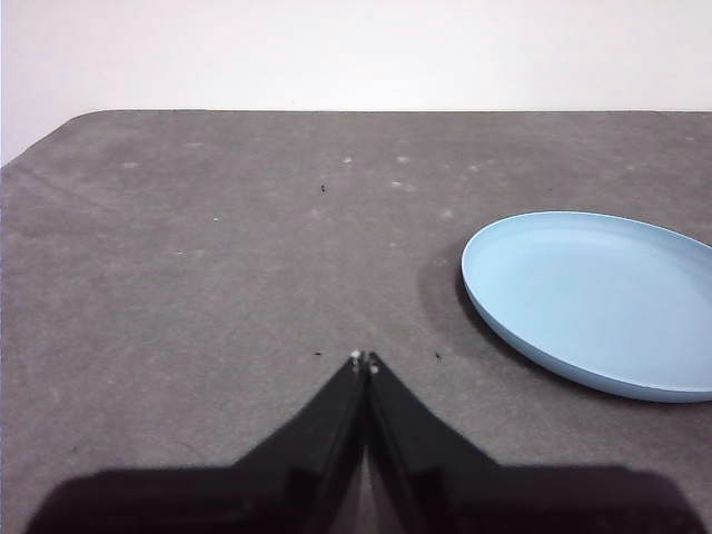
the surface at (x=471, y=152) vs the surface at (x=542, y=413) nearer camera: The surface at (x=542, y=413).
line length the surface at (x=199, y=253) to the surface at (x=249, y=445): 19.7 cm.
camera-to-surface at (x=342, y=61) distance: 71.9 cm.
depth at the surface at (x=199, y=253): 40.3 cm.
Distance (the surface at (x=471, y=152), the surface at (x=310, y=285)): 33.2 cm.
